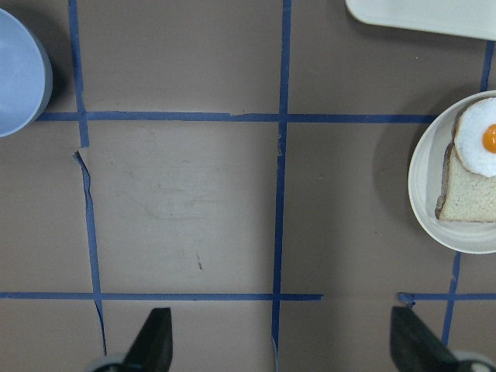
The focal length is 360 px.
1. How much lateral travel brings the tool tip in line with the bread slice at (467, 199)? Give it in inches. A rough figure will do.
10 right
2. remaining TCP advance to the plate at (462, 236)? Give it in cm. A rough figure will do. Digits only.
30
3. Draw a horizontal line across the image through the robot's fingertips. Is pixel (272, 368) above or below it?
below
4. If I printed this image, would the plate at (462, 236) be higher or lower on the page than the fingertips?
higher
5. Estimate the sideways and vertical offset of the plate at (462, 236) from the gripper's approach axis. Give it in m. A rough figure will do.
0.26 right and 0.04 down
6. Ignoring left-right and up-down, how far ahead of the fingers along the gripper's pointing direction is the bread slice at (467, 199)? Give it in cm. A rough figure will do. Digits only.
29
